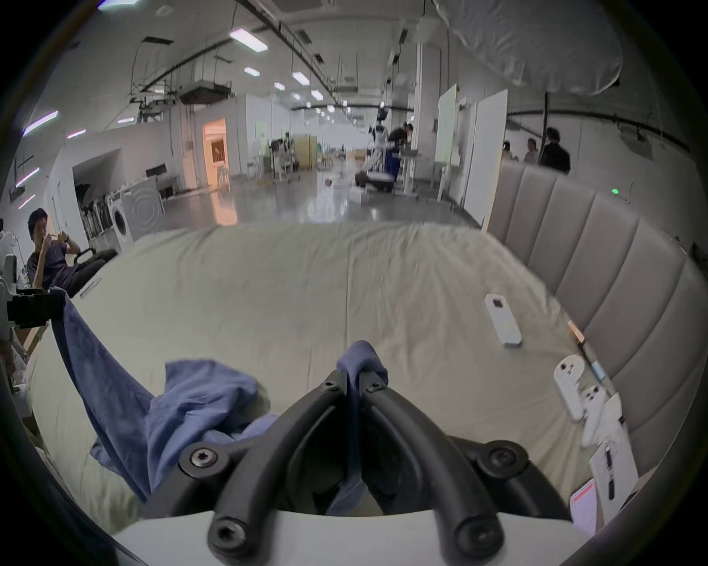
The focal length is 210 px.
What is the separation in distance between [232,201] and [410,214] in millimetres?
3411

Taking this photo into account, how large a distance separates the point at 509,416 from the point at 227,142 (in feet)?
26.029

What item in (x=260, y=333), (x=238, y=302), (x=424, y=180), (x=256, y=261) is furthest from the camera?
(x=424, y=180)

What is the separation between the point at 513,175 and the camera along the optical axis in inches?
22.75

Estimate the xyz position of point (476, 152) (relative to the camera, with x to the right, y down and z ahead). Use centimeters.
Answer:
(173.5, -186.0, 227.1)

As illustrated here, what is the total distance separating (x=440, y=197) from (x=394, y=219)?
60.01 inches

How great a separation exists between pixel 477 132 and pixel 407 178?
1.822 metres

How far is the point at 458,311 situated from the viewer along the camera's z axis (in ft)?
1.362

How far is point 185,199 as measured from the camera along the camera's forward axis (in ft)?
14.006

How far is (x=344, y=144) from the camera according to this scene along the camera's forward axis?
5.588 m

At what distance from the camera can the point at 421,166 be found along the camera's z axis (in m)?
4.356

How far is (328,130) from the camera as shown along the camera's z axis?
5.407 metres

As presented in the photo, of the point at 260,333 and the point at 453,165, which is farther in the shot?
the point at 453,165

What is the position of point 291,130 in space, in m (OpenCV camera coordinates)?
(-2.034, -4.938, 5.385)

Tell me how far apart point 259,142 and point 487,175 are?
6.565 meters

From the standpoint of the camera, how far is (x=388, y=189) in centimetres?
353.3

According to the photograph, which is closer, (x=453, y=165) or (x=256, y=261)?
(x=256, y=261)

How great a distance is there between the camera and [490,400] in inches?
9.88

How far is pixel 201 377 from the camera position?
0.264 meters

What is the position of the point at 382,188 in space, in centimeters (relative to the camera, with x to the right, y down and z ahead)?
(50.9, -170.3, 350.8)

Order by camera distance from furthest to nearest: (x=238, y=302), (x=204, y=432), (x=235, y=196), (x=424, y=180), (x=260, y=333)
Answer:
(x=424, y=180)
(x=235, y=196)
(x=238, y=302)
(x=260, y=333)
(x=204, y=432)

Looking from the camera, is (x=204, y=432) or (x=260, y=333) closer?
(x=204, y=432)

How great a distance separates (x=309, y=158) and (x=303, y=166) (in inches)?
12.59
